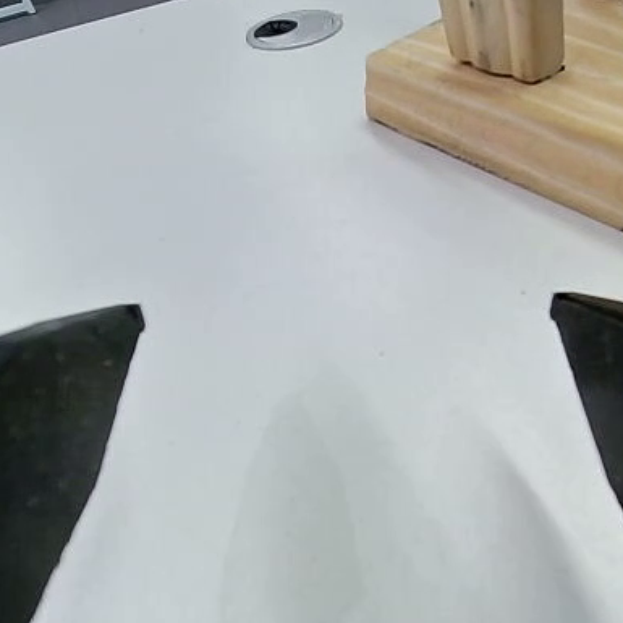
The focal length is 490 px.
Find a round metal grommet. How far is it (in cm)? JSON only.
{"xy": [303, 26], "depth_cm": 32.9}
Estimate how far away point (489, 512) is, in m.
0.112
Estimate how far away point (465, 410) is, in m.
0.131
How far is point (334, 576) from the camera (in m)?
0.107
